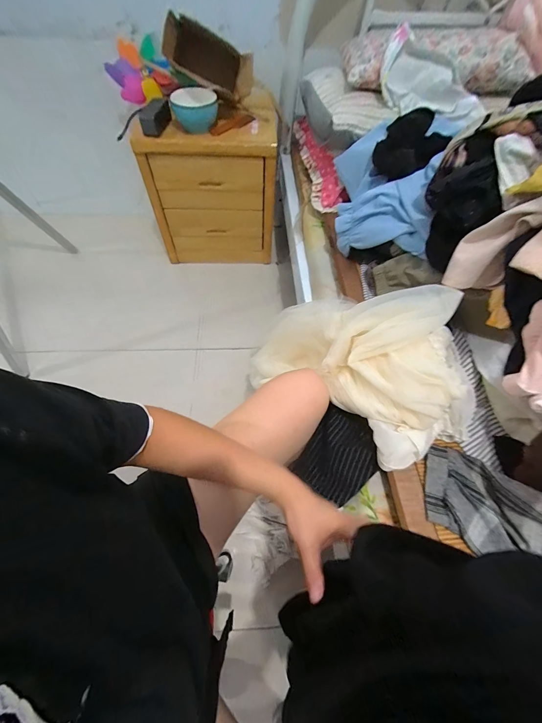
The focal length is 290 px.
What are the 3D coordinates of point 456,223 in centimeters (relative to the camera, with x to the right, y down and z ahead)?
(30.7, -22.8, 47.1)

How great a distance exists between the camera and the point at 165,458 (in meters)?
0.376

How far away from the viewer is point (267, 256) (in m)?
1.278

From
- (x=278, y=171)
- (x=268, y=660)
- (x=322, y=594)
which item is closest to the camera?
(x=322, y=594)

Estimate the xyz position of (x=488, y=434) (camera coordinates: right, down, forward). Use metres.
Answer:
(0.405, 0.136, 0.530)

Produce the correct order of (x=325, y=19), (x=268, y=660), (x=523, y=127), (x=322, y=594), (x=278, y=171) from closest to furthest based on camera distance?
(x=322, y=594), (x=523, y=127), (x=268, y=660), (x=325, y=19), (x=278, y=171)

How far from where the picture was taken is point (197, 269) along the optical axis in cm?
128.2

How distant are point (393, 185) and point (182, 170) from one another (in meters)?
0.640

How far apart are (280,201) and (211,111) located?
570 mm

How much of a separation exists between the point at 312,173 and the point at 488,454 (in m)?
0.914

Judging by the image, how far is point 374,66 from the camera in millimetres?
717

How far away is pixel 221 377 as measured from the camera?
115.3 cm

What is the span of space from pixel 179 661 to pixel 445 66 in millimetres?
1197

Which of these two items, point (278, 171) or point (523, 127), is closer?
point (523, 127)

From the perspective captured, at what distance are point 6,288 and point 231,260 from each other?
823 millimetres

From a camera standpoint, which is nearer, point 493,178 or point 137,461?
point 137,461

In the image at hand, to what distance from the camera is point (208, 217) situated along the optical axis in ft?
3.523

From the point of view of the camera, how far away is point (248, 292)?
4.111 ft

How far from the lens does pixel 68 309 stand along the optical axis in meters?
1.060

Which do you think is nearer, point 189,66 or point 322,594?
point 322,594

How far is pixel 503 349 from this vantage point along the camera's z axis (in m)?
0.496

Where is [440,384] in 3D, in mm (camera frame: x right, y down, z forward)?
(248, 33, 417)

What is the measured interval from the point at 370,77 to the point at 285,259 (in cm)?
67.6
